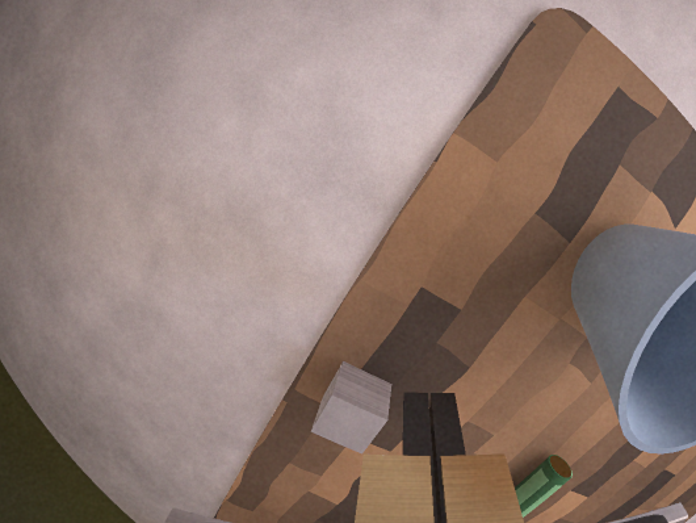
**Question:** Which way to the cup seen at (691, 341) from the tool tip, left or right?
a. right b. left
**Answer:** a

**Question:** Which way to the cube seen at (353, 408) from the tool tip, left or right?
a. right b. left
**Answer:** b

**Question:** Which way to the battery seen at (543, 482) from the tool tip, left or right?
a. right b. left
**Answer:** a

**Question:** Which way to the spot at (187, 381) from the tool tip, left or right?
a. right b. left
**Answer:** b

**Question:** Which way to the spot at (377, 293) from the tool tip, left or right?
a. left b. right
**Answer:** a

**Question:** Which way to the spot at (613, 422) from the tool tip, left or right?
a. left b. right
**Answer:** b

